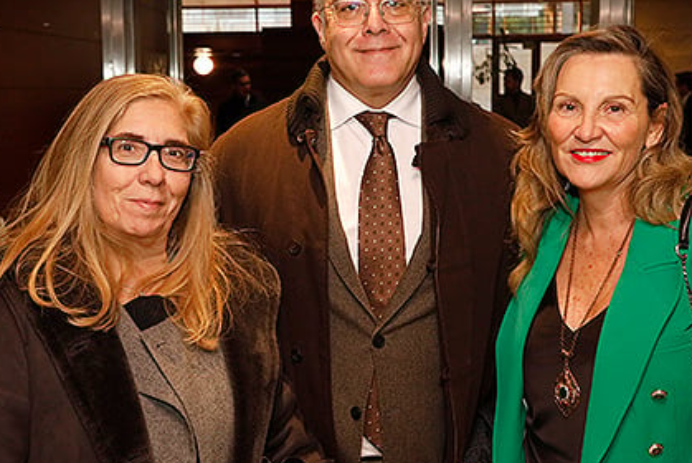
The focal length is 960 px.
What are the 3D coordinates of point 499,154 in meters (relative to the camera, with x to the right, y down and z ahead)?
(0.39, -0.20, 2.43)

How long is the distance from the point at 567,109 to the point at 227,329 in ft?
2.70

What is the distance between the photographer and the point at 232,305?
6.10 ft

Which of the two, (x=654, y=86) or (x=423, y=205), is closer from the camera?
(x=654, y=86)

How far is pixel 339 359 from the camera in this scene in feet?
7.39

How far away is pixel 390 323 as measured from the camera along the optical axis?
2236 mm

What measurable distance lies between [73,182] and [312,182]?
722 mm

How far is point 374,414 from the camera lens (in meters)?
2.27

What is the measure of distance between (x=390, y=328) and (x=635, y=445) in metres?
0.64

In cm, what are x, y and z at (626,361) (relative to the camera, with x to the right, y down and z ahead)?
(53, 25, 180)

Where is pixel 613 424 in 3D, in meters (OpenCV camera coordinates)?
(0.51, 0.37, 1.81)

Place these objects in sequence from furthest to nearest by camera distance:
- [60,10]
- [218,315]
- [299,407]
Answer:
1. [60,10]
2. [299,407]
3. [218,315]

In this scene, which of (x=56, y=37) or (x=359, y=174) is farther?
(x=56, y=37)

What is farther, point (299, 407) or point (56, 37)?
point (56, 37)

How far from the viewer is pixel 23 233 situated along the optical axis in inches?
66.9

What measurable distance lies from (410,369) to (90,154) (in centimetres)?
92

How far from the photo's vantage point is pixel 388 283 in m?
2.28

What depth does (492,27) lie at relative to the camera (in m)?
8.34

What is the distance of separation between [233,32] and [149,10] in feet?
2.50

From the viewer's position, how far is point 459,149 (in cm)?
236

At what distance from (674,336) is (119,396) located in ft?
3.34

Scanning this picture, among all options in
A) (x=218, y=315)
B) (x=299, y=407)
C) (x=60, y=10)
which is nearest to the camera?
(x=218, y=315)

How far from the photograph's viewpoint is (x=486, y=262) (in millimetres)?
2320
